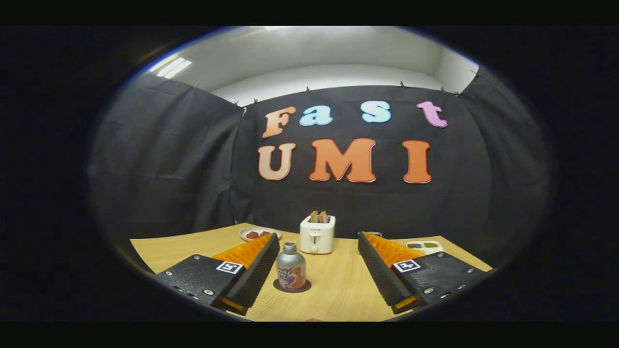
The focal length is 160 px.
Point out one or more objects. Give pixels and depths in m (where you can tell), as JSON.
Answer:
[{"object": "wooden table", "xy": [338, 285], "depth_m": 0.335}, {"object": "white toaster", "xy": [316, 233], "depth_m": 0.513}, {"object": "small white tray", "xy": [425, 246], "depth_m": 0.496}, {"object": "dark round coaster", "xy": [306, 286]}, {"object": "small silver bottle", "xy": [290, 267]}, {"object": "plate", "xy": [256, 234]}]

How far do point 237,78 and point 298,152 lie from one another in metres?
1.718

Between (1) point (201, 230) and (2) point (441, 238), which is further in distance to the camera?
(1) point (201, 230)

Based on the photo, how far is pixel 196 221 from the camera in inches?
28.23

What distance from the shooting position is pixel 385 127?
0.761 metres

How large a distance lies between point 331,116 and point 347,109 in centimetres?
11.1

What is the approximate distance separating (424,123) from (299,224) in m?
0.996

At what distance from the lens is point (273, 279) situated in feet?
1.120

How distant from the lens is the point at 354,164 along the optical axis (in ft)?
2.633

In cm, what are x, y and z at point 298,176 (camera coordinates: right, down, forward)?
(-8.8, -2.8, 90.3)

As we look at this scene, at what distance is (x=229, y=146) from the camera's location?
993mm

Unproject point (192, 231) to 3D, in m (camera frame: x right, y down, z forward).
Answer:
(-0.709, 0.341, 0.676)

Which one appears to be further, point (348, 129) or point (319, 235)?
point (348, 129)

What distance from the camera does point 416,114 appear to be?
70.2 centimetres

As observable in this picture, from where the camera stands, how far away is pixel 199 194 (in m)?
0.769

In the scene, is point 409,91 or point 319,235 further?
point 409,91

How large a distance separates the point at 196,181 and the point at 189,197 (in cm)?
12.2

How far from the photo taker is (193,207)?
0.711 meters
